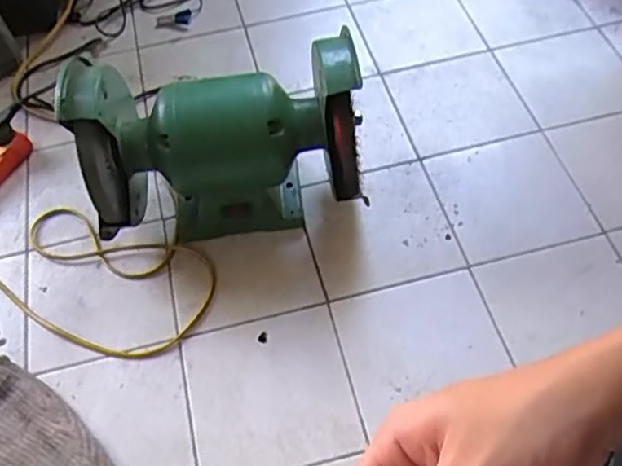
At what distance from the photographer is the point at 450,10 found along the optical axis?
118.4cm

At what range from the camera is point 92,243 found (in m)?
0.92

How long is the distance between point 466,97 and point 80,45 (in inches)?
27.87

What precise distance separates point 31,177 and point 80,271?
0.695ft

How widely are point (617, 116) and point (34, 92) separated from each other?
0.96m

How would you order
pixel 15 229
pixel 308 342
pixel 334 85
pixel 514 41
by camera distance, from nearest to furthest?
pixel 334 85, pixel 308 342, pixel 15 229, pixel 514 41

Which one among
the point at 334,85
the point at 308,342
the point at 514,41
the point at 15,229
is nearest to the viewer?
the point at 334,85

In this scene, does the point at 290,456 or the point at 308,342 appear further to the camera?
the point at 308,342

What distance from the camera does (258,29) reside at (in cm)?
116.5

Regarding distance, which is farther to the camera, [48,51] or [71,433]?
[48,51]

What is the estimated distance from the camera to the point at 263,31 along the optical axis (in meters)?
1.16

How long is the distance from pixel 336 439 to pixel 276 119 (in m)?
0.39

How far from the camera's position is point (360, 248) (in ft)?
2.88

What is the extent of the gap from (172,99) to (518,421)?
2.047 ft

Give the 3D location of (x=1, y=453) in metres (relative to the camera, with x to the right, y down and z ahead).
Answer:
(-0.366, 0.261, 0.751)

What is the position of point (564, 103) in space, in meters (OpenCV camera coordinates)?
(0.407, -0.207, 1.020)

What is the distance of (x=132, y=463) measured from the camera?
0.74 meters

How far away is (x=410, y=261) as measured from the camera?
2.851 ft

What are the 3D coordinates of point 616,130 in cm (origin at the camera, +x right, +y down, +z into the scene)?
(47.3, -15.8, 98.3)

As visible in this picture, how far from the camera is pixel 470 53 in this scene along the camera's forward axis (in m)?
1.10

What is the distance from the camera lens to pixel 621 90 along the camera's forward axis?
1.03 meters

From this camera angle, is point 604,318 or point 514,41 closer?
point 604,318

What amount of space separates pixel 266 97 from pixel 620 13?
2.413 ft
